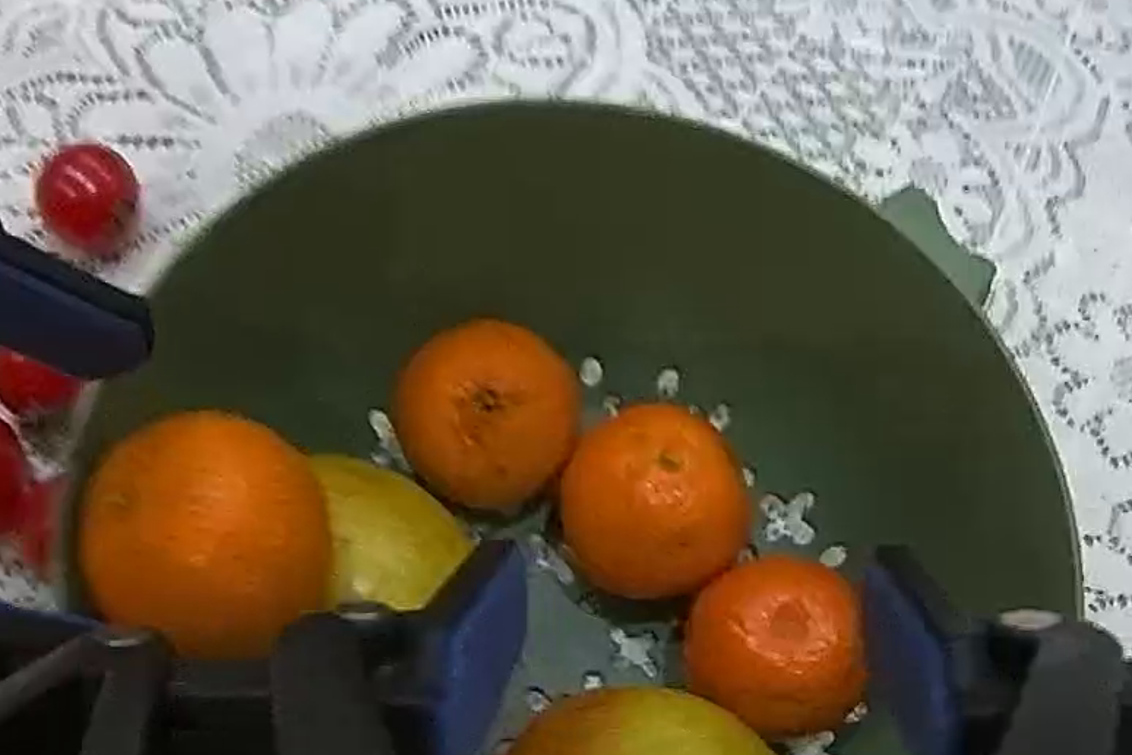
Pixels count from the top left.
**Question:** A caption banner slides in from one edge of the photo. From which edge, top or bottom, must it come to cover the smaller orange @ (653, 495) before the red cherry tomato @ (84, 190)?
**Answer:** bottom

**Question:** Would nudging the smaller orange @ (653, 495) leftward in the camera's view give it more room from the red cherry tomato @ (84, 190)?
**Answer:** no

